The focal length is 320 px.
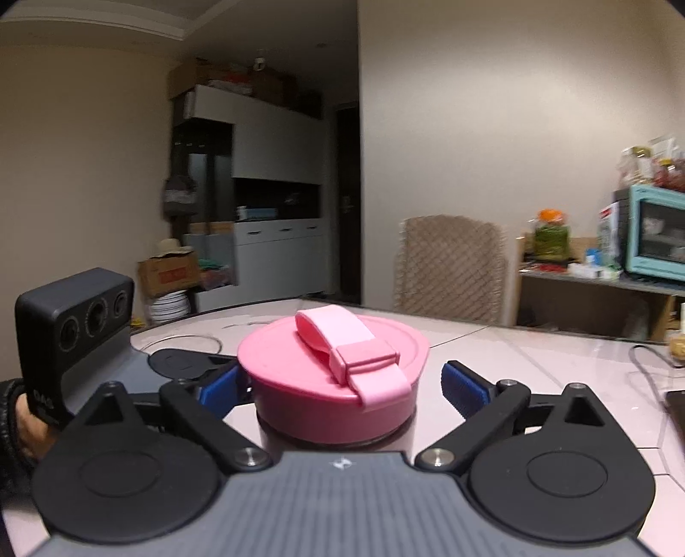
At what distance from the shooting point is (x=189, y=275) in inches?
80.15

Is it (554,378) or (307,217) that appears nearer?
(554,378)

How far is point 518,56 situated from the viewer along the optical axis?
3.080 feet

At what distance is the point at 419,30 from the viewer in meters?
1.123

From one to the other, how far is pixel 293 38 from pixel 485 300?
2.196m

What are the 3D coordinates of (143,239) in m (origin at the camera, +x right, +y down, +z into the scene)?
(-1.454, -0.368, 1.970)

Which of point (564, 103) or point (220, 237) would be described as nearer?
point (564, 103)

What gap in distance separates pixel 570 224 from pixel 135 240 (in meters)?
2.552

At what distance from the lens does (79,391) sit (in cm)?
11.4

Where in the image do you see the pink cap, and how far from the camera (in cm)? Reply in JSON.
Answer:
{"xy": [332, 385], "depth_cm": 11.4}

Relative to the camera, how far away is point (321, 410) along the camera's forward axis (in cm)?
11.4

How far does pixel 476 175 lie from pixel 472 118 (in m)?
0.256

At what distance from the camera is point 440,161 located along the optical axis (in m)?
1.257

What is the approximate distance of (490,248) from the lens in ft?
3.617

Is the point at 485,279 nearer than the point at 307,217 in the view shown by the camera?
Yes

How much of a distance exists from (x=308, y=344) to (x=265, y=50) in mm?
2670

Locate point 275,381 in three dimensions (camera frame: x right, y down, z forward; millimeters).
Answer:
(-26, 35, 116)

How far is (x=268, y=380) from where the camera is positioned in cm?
11.7
